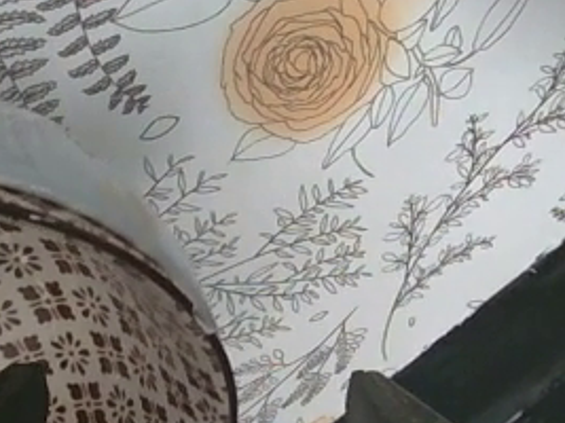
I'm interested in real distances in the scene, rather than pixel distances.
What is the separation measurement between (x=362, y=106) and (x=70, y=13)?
7.4 cm

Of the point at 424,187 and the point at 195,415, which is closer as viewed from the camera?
the point at 195,415

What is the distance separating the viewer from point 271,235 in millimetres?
219

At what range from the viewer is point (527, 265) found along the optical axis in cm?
26.3

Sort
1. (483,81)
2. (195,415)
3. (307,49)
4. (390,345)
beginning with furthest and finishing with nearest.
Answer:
(390,345)
(483,81)
(307,49)
(195,415)

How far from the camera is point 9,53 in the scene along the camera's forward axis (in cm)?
16.4

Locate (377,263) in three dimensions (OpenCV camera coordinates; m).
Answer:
(0.027, 0.015, 0.239)

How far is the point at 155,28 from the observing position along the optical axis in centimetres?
17.3

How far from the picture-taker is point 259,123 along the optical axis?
19.6 cm

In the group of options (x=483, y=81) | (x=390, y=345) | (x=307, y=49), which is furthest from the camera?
(x=390, y=345)

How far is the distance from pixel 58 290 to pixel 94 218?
2.48 inches

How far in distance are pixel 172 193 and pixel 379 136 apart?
53mm

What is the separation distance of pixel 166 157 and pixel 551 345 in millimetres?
169

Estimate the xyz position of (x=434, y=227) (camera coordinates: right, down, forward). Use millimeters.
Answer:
(42, 5, 238)

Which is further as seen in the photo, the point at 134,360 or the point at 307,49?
the point at 307,49

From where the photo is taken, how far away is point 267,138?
0.654 ft

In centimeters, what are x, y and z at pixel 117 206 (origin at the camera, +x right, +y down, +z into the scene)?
(-2.4, -0.1, 12.1)

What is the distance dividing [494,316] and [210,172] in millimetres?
121

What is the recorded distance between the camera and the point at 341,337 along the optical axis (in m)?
0.253

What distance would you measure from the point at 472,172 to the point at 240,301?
72 millimetres

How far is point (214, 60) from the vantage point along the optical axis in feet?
0.597

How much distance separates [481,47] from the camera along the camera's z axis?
20.5cm
